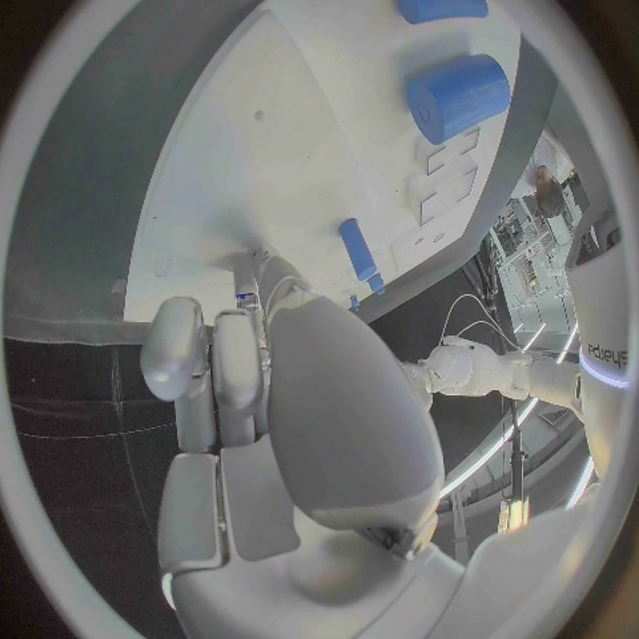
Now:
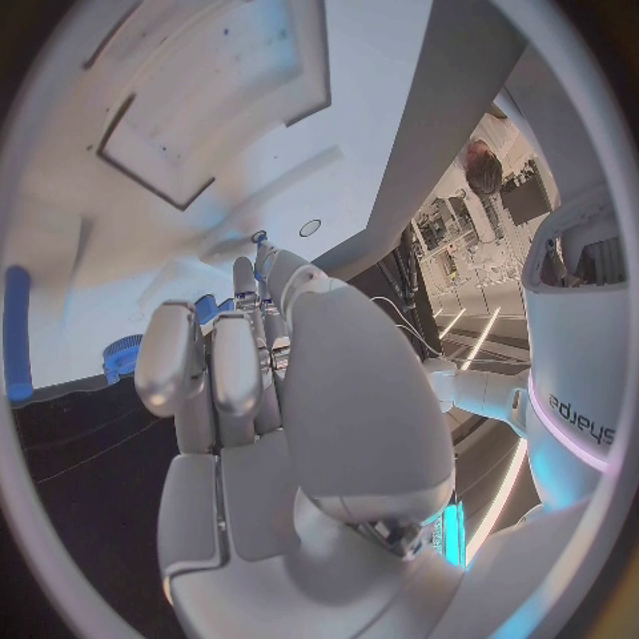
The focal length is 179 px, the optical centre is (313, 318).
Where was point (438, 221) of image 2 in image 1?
[514, 223]
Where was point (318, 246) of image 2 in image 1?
[434, 249]
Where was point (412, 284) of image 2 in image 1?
[492, 286]
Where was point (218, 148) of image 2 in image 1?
[439, 206]
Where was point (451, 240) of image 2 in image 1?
[529, 244]
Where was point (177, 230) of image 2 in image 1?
[395, 230]
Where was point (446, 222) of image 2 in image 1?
[523, 224]
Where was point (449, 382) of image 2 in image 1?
[525, 372]
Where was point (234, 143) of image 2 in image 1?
[442, 205]
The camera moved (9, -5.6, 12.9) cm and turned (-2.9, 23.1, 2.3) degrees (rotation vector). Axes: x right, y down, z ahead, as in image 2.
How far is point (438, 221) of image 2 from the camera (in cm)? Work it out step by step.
Match in image 1: (514, 223)
Lens distortion: too large to triangulate
Depth: about 281.8 cm
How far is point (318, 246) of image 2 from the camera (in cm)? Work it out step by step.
Match in image 1: (434, 249)
Lens distortion: too large to triangulate
Depth: about 22.1 cm
